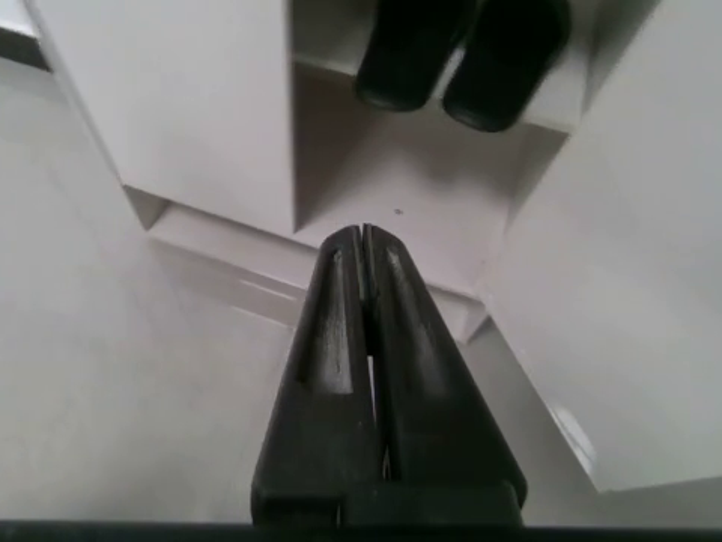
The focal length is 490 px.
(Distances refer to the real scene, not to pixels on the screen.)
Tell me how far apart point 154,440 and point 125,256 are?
344mm

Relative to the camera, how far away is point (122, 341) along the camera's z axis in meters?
0.791

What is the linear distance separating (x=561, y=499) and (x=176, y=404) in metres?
0.589

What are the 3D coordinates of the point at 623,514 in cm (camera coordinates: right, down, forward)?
(37.5, 34.9, 72.7)

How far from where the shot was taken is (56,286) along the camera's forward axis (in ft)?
2.739

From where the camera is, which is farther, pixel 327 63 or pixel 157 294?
pixel 157 294

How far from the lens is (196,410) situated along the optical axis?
74.1 cm

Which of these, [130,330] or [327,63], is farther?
[130,330]

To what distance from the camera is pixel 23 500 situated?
0.672 meters

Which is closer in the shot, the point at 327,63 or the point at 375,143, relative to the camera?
the point at 327,63

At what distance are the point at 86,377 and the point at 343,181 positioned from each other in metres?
0.519

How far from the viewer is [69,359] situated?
76.8 centimetres

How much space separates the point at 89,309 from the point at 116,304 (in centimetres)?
4.6

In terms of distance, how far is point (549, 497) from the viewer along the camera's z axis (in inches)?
28.86

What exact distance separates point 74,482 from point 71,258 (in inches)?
15.69

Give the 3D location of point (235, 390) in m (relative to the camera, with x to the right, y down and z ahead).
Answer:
(-0.200, 0.189, 0.761)

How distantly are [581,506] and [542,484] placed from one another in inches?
2.35

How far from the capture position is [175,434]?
0.723 metres

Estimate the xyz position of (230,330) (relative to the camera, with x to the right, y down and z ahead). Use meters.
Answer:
(-0.222, 0.100, 0.813)

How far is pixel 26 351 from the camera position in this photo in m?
0.769

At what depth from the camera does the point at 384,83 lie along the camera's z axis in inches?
20.41
